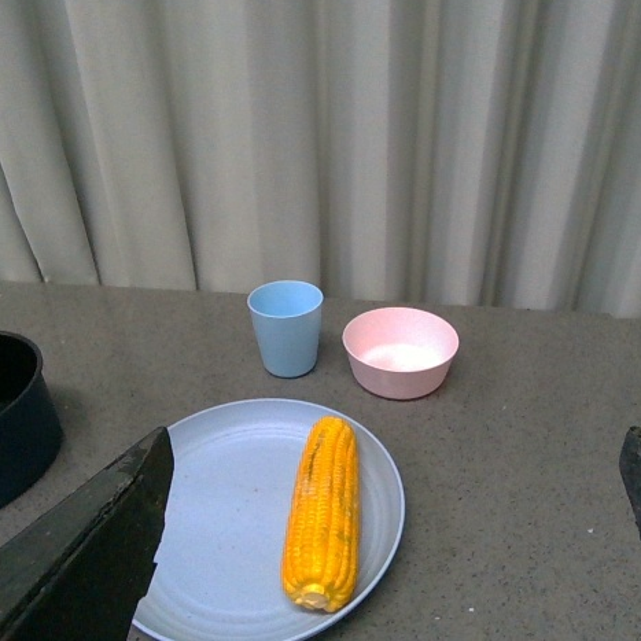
When the plate and the corn are compared by camera distance, the farther is the plate.
The physical width of the corn comes out to 0.049 m.
